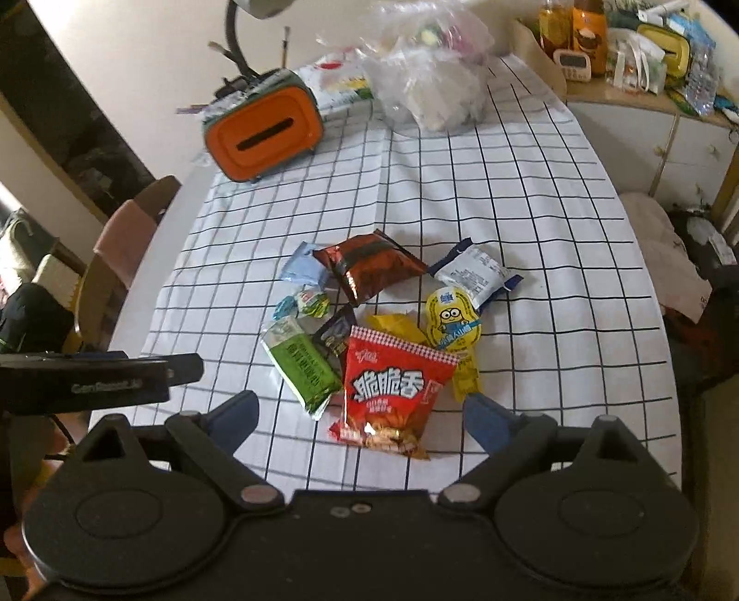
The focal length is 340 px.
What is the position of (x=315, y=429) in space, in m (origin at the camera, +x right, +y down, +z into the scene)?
(-0.048, 0.114, 0.327)

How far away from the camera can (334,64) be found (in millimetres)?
655

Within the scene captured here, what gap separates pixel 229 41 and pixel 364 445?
0.82 m

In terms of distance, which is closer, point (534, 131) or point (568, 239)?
point (568, 239)

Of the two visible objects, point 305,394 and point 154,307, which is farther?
point 154,307

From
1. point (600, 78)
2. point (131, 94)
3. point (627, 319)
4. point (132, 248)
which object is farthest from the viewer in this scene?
point (131, 94)

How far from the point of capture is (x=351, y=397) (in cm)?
29.6

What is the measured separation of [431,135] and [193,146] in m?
0.86

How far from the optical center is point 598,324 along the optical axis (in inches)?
11.54

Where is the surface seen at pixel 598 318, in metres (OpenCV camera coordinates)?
(0.243, 0.004, 0.296)

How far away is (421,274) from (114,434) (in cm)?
33.3

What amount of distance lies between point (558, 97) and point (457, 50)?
0.790 feet

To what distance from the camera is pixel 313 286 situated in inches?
15.66

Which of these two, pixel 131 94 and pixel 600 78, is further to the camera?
pixel 131 94

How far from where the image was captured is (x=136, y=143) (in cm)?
90.9

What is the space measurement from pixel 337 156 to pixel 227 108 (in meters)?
0.20

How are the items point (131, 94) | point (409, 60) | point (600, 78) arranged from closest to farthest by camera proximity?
point (409, 60) → point (600, 78) → point (131, 94)

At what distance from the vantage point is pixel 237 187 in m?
0.57

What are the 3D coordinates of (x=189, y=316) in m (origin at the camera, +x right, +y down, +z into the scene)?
(-0.250, 0.003, 0.449)

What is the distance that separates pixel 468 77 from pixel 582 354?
0.41 m

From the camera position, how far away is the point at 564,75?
1.501ft

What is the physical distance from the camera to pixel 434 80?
40.8 centimetres

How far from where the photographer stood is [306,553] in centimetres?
4.3
